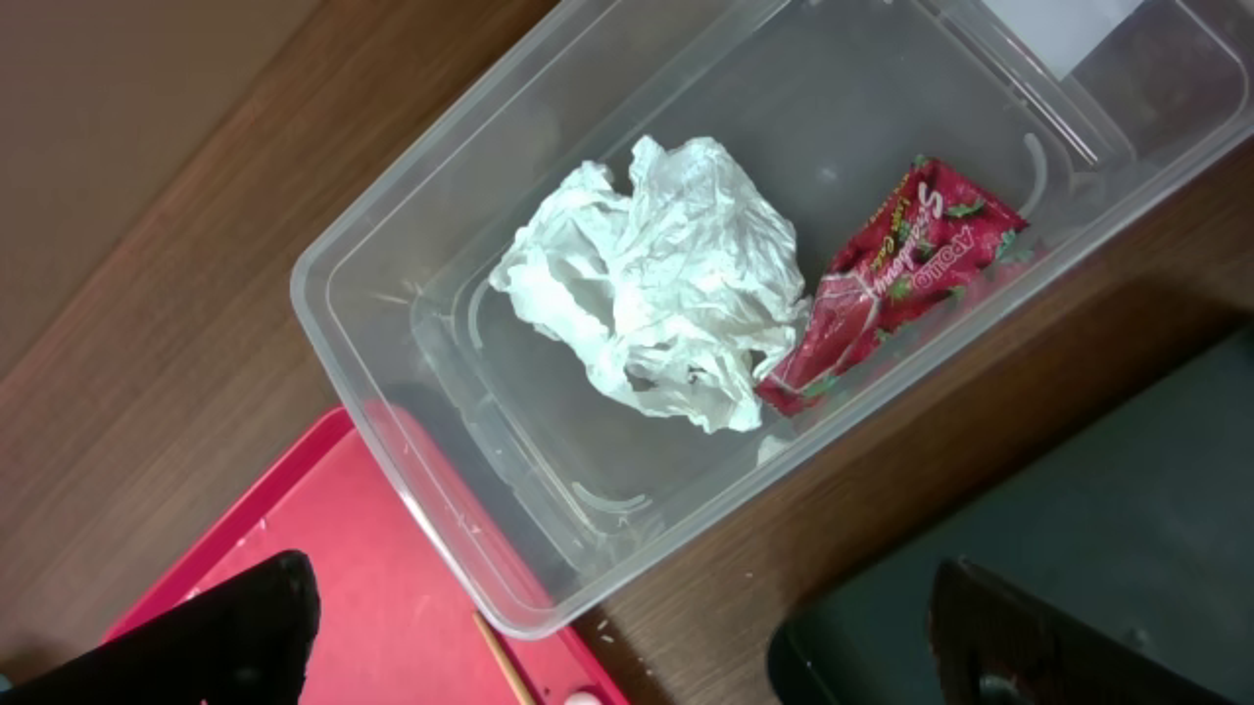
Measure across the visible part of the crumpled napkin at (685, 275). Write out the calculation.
Actual span ≈ 12.2 cm
Endpoints: (589, 380), (760, 195)
Span in pixels = √((760 − 589)² + (380 − 195)²) = 252 px
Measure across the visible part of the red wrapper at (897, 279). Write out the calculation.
Actual span ≈ 13.5 cm
Endpoints: (784, 414), (976, 187)
Span in pixels = √((976 − 784)² + (414 − 187)²) = 297 px
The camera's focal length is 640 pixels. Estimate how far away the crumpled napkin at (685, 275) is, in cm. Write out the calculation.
Distance = focal length × actual span ÷ span in pixels = 640 × 12.2 ÷ 252 = 31.0 cm
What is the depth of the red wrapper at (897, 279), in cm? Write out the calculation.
Distance = focal length × actual span ÷ span in pixels = 640 × 13.5 ÷ 297 = 29.1 cm
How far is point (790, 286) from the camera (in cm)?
29.5
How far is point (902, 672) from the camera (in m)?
0.290
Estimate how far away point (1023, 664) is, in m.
0.073
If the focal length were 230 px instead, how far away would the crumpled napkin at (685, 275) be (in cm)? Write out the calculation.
Distance = focal length × actual span ÷ span in pixels = 230 × 12.2 ÷ 252 = 11.1 cm
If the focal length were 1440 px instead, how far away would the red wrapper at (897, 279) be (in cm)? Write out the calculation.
Distance = focal length × actual span ÷ span in pixels = 1440 × 13.5 ÷ 297 = 65.5 cm
